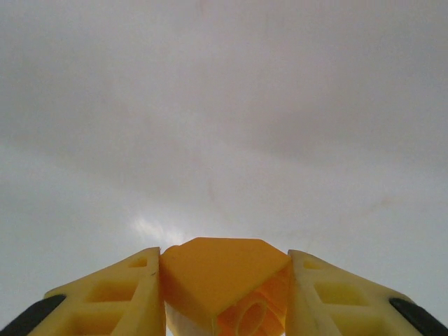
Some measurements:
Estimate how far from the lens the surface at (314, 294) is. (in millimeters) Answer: 65 mm
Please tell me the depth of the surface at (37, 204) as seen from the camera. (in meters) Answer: 0.224 m
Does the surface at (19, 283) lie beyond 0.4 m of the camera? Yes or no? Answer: No
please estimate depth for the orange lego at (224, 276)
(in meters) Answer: 0.076 m
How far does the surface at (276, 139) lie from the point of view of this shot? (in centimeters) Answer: 17.3 cm
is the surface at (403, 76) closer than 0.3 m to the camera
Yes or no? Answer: Yes
